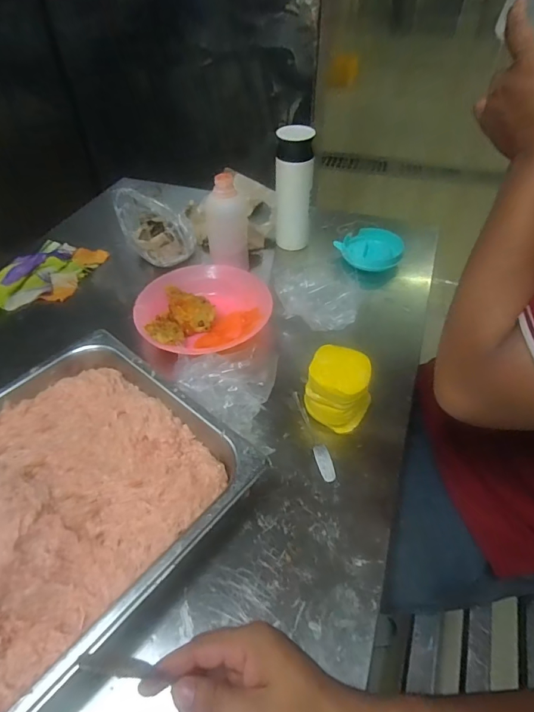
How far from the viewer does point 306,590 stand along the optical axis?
1.446 ft

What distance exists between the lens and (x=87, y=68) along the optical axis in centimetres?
181.8

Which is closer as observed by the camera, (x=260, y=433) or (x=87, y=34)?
(x=260, y=433)

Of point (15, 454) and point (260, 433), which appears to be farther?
point (260, 433)

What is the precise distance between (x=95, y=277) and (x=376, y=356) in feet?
1.761

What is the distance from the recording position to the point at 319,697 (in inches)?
10.50

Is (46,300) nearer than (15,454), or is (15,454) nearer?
(15,454)

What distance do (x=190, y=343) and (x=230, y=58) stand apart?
2.390 meters

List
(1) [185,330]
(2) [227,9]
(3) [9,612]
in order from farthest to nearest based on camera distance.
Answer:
1. (2) [227,9]
2. (1) [185,330]
3. (3) [9,612]

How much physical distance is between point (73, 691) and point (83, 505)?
0.517ft

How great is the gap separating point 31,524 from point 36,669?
123 millimetres

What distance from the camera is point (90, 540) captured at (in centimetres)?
43.6

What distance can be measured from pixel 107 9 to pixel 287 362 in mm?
2005

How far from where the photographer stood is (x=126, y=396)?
558 millimetres

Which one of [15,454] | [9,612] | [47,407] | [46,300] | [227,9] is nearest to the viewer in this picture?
[9,612]

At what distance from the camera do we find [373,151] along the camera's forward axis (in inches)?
71.36

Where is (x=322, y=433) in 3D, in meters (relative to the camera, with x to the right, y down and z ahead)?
(0.074, 0.103, 0.571)

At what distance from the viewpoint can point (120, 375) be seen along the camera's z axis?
592mm

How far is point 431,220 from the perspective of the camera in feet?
6.117

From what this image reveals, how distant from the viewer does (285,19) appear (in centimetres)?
183.5

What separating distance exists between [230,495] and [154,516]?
0.083 m

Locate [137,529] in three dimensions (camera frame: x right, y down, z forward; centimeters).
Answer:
(-13.3, 17.9, 44.2)

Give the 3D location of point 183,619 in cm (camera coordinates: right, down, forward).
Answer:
(-8.2, 25.9, 42.2)
